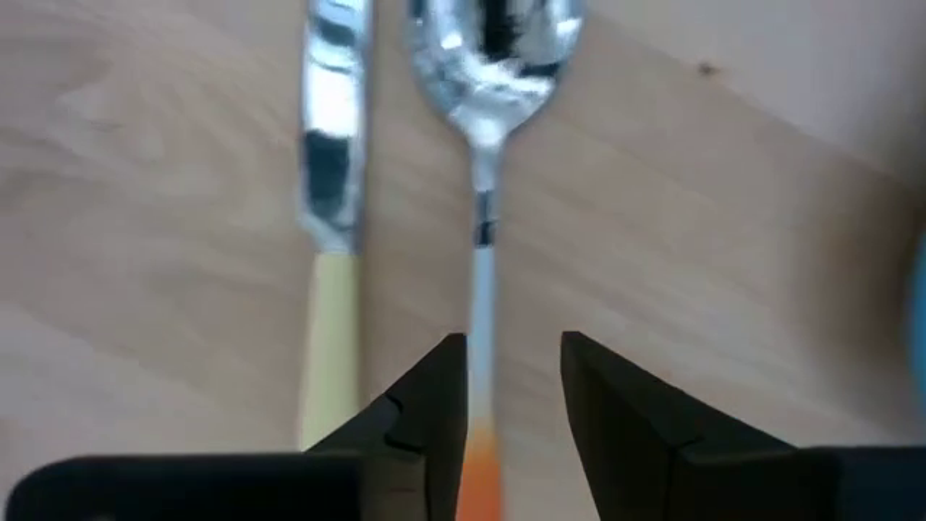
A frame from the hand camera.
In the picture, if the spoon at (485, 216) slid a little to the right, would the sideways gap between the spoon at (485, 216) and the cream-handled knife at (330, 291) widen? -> yes
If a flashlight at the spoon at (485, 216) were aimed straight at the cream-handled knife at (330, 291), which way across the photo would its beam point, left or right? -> left
